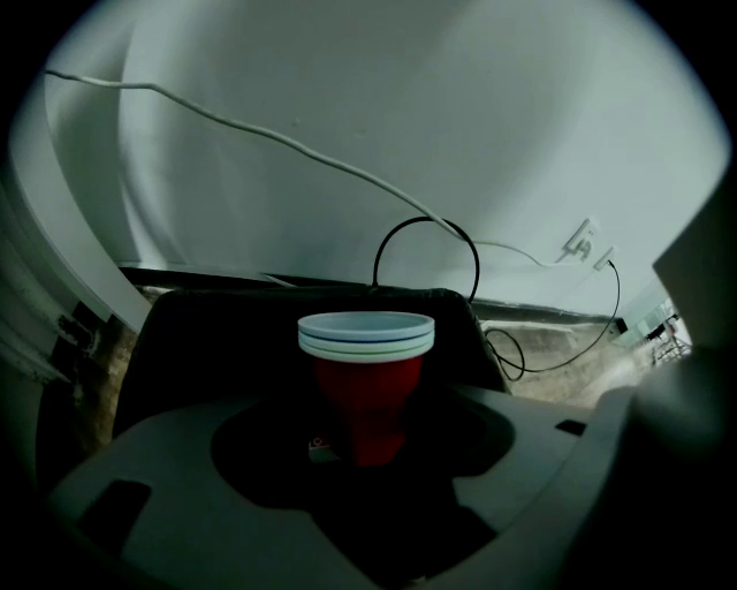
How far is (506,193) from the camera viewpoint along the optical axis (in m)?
0.21

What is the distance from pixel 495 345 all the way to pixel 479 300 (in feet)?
0.66

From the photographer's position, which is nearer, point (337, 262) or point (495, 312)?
point (337, 262)

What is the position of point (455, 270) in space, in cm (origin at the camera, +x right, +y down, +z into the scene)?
(18.5, -5.2, 35.3)

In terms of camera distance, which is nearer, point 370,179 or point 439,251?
point 370,179

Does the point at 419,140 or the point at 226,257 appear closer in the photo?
the point at 419,140

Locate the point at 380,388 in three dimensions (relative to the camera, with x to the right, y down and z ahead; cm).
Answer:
(0.4, 3.8, 6.5)

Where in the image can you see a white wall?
(403,104)

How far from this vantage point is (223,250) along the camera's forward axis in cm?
28.9

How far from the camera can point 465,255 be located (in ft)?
1.04

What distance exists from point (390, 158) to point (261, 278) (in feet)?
1.13

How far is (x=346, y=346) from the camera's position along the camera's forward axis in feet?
0.19

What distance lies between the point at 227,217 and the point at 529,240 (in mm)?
577

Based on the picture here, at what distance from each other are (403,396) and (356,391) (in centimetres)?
2.3

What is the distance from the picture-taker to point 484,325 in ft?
1.73

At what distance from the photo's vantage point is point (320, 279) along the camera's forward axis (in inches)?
14.51

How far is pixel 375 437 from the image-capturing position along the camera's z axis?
7.2 centimetres

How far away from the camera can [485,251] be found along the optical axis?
309mm
